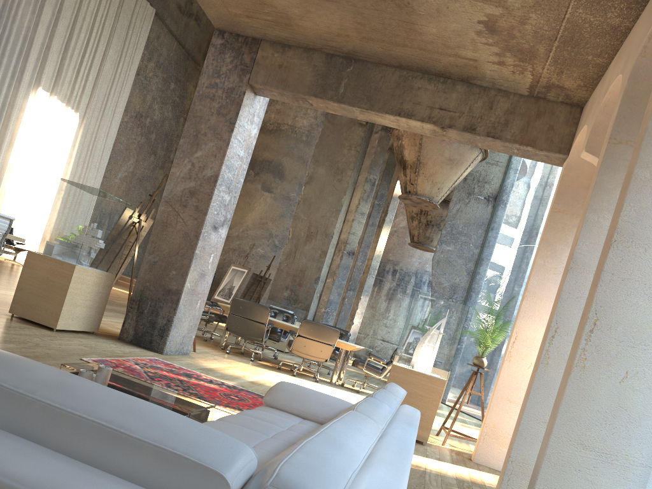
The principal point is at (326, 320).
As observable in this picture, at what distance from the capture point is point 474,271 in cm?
1218

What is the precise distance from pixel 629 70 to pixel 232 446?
4.33m

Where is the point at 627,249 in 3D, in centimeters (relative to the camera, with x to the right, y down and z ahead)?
(161, -37, 299)

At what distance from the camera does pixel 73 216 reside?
44.9 metres

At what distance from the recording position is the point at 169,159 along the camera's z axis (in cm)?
2129

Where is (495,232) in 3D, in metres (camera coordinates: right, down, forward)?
(7.36, -3.81, 24.36)

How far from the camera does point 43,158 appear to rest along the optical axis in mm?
15116

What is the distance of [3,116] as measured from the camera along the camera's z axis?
13425 mm

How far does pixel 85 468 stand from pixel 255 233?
20.1m

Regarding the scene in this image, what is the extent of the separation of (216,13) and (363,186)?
21.3ft

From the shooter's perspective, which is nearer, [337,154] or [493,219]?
[337,154]

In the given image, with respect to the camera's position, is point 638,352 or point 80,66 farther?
point 80,66

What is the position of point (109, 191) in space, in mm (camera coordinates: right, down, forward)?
(-7124, -4246, 18440)

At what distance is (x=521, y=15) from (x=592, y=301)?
2.94 m

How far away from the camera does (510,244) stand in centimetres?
4415

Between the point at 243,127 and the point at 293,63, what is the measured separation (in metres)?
0.94

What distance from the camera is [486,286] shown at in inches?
1654

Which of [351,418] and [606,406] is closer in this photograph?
[351,418]

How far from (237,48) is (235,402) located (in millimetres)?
4231

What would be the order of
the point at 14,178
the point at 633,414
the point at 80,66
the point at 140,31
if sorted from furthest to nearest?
the point at 140,31, the point at 80,66, the point at 14,178, the point at 633,414

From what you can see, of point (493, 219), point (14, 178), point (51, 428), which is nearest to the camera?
point (51, 428)

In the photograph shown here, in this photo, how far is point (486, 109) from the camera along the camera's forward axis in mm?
5981

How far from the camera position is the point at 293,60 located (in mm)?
6420
